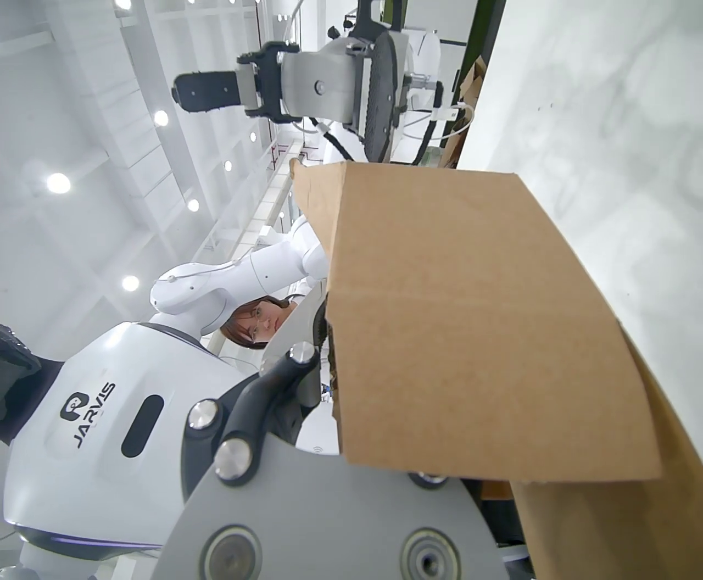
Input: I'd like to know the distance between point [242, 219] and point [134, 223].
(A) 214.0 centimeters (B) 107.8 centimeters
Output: A
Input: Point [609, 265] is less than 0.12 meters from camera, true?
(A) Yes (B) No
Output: B
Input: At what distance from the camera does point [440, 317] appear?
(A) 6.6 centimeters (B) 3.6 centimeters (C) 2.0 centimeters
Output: A
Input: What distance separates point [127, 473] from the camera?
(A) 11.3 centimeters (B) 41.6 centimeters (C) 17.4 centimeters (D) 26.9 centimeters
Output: D
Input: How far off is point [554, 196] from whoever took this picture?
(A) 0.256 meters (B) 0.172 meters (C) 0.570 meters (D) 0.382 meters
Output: A
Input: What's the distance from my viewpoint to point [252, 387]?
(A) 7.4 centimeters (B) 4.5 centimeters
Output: A
